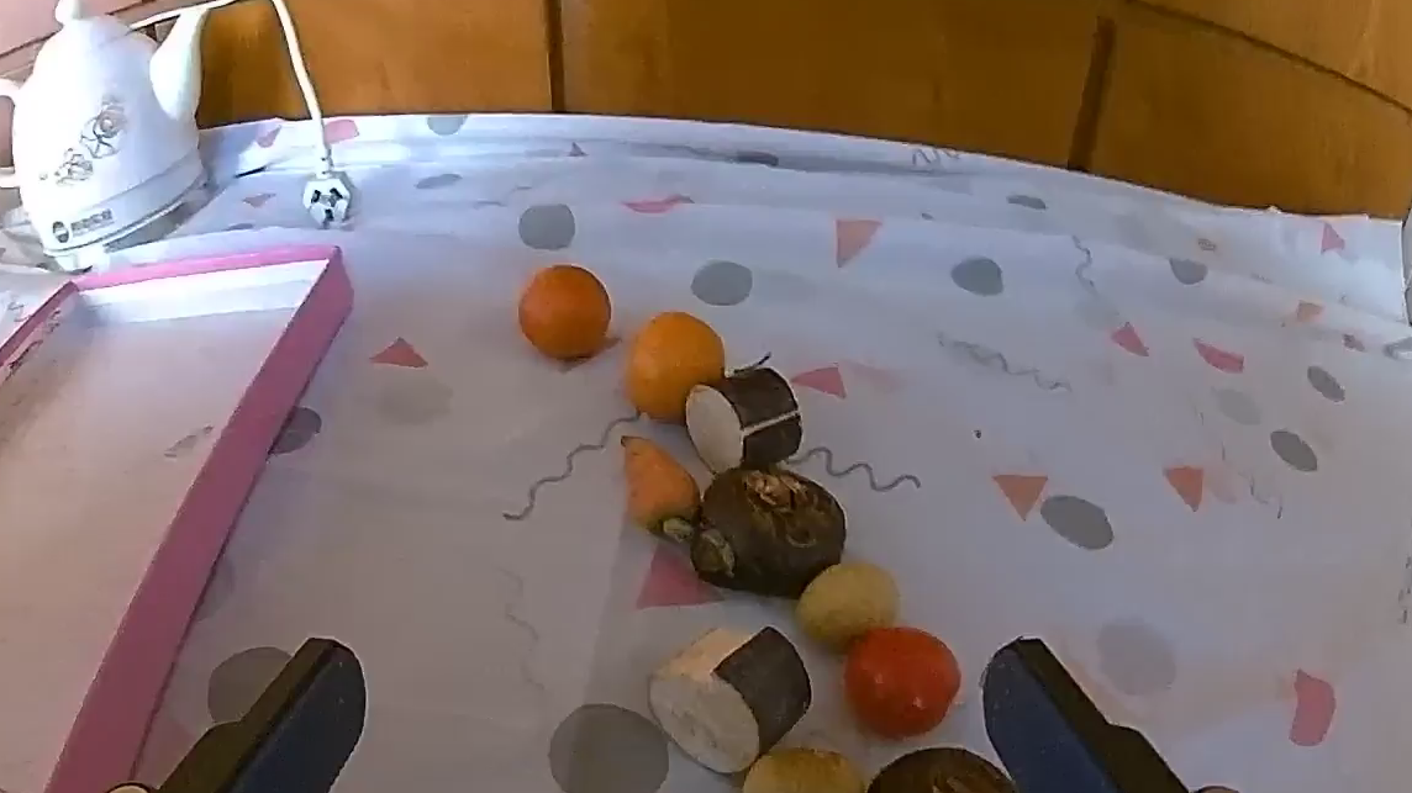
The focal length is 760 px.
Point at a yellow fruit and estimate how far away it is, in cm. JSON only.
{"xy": [673, 355], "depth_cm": 27.1}
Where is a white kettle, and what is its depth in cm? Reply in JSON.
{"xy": [104, 111], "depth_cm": 36.6}
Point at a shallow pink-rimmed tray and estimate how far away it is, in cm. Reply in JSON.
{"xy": [110, 439], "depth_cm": 25.8}
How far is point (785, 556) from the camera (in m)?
0.21
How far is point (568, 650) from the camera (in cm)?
20.4
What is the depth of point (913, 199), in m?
0.44
